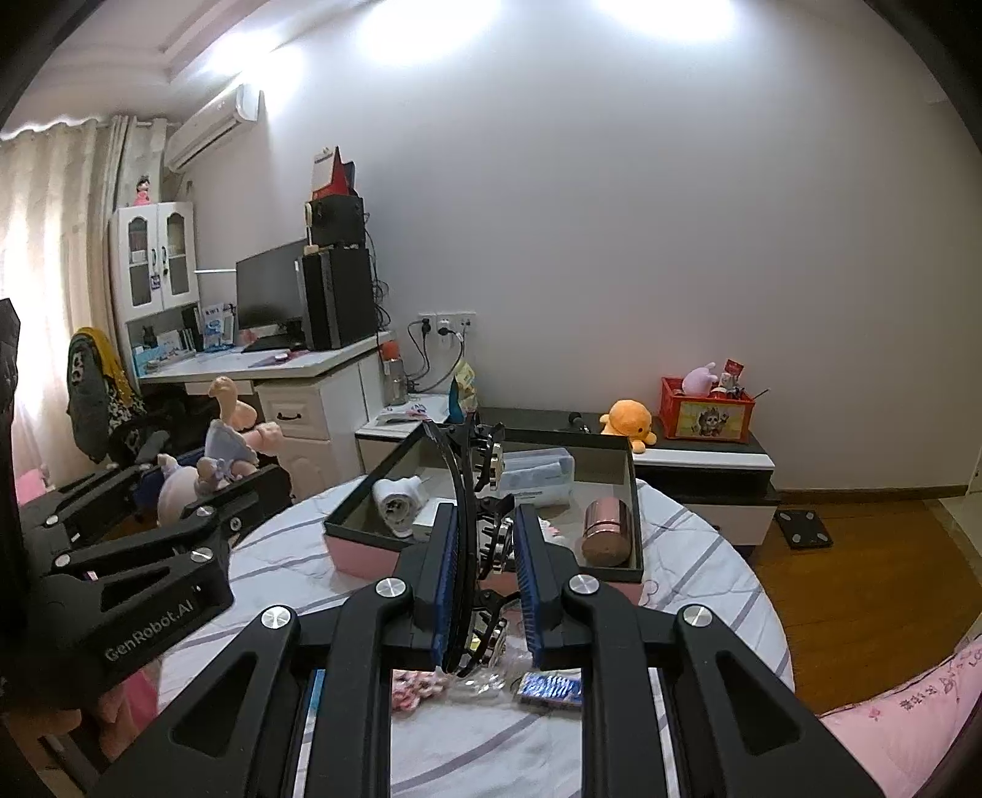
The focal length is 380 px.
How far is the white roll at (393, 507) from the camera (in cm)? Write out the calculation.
Physical size ≈ 5.0 cm
Endpoints: (376, 509), (424, 505)
Apparent size = √((424 - 376)² + (509 - 505)²) = 48 px
Depth = focal length × physical size / apparent size = 380 × 5.0 / 48 = 39.6 cm
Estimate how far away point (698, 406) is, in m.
1.126
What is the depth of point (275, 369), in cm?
112.8
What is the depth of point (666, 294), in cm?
121.2
